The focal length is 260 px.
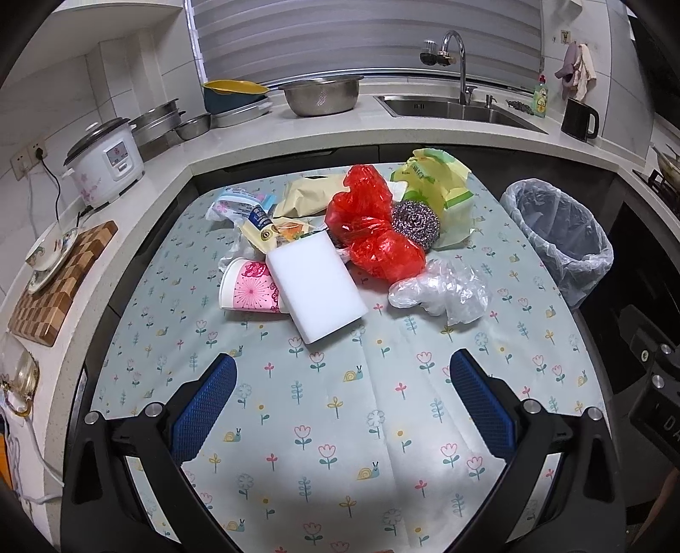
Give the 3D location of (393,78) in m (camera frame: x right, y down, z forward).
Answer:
(0.228, -0.855, 0.884)

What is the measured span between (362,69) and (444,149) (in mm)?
658

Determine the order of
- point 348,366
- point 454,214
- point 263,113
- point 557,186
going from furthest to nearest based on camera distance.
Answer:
point 263,113, point 557,186, point 454,214, point 348,366

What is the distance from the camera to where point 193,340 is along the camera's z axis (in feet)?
0.937

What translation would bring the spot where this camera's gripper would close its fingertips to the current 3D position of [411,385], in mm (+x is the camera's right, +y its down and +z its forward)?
(66, 69, 96)

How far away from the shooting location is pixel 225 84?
795mm

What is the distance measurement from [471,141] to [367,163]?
11.12 inches

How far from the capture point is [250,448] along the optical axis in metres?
0.197

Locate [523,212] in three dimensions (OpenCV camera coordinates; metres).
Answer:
(0.412, -0.143, 0.475)

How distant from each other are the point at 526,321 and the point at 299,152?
57.8 centimetres

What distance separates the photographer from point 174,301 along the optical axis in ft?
1.112

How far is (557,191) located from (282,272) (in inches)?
23.28

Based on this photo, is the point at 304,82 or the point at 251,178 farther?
the point at 304,82

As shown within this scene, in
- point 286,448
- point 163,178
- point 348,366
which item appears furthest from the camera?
point 163,178

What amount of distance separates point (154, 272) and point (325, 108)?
630 mm

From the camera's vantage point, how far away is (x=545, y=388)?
191 millimetres

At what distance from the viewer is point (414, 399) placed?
217 millimetres

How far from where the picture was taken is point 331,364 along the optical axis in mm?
252

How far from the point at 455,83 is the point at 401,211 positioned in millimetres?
1055

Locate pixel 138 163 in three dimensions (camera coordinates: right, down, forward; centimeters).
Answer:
(-61.8, -34.3, 56.5)

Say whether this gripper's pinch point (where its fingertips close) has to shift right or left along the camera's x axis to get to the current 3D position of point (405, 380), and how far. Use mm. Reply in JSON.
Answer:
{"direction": "right", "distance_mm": 62}

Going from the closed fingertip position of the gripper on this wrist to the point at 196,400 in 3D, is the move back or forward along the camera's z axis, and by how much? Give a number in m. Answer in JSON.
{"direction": "back", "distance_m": 0.057}

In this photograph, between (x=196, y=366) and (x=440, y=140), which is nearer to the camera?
(x=196, y=366)

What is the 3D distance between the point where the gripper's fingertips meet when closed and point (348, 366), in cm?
13.0

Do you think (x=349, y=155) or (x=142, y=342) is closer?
(x=142, y=342)

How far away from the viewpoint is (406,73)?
0.879m

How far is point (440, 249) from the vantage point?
344 mm
